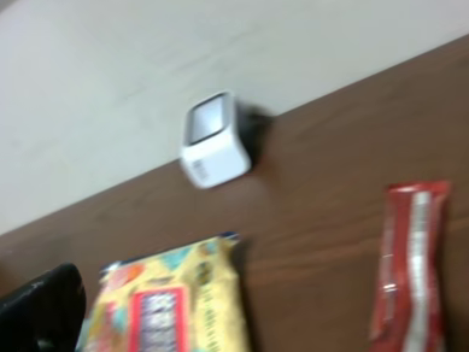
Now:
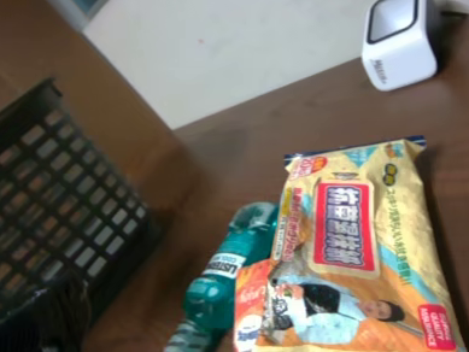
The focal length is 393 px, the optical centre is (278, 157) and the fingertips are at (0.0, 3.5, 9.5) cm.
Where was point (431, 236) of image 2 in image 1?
[243, 329]
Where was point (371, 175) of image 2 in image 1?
[186, 276]
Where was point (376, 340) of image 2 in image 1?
out of view
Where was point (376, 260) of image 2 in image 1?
out of view
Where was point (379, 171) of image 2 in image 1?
[193, 272]
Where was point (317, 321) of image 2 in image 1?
out of view
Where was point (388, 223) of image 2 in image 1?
[203, 323]
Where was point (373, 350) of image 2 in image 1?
out of view
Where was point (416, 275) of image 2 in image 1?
out of view
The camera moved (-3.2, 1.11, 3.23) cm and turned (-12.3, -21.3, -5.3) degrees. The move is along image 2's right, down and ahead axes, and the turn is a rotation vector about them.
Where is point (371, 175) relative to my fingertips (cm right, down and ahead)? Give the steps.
Same point in image 1: (186, 276)
Lens distortion: small
Without the rotation = (186, 276) rotated by (12.3, 21.3, 5.3) degrees = (329, 184)
Disparity in x = 329 − 371 = -42 px
Pixels from centre = 329 − 278 = 51 px
Depth = (focal length × move right − pixels from centre × move ahead) ÷ disparity = (393 × (-3.2) − 51 × 3.23) ÷ (-42) = (-1257.6 − 164.73) ÷ (-42) = -1422.33 ÷ (-42) = 33.9 cm
Right of the camera = (x − centre x) × depth ÷ focal length = (371 − 278) × 33.9 ÷ 393 = 8.0 cm
Down from the camera = (y − centre y) × depth ÷ focal length = (175 − 157) × 33.9 ÷ 393 = 1.6 cm
Offset = (right, down, depth) − fingertips = (8.0, 1.6, 33.9) − (0.0, 3.5, 9.5) = (8.0, -1.9, 24.4) cm
If I closed now, would that point be between the fingertips? no
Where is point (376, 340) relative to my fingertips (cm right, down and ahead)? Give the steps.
Same point in image 1: out of view, so can't triangulate
Depth by eye ≈ 22.6 cm
Right of the camera = (x − centre x) × depth ÷ focal length = (376 − 278) × 22.6 ÷ 393 = 5.6 cm
Down from the camera = (y − centre y) × depth ÷ focal length = (340 − 157) × 22.6 ÷ 393 = 10.5 cm
Offset = (right, down, depth) − fingertips = (5.6, 10.5, 22.6) − (0.0, 3.5, 9.5) = (5.6, 7.0, 13.1) cm
If I closed now, would that point be between the fingertips? no
